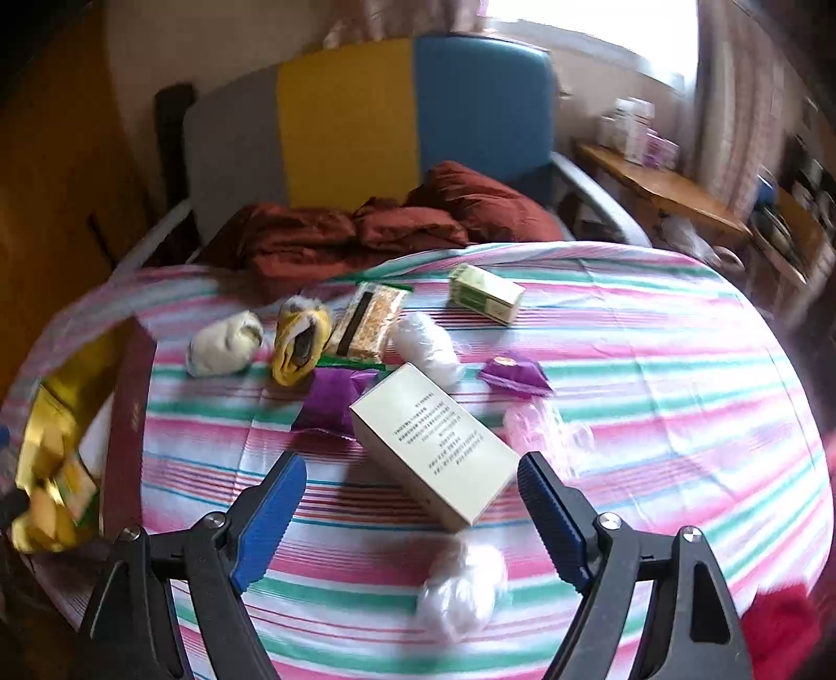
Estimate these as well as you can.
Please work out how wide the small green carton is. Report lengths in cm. 4 cm
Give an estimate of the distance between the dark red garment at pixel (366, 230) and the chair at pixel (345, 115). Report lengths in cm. 59 cm
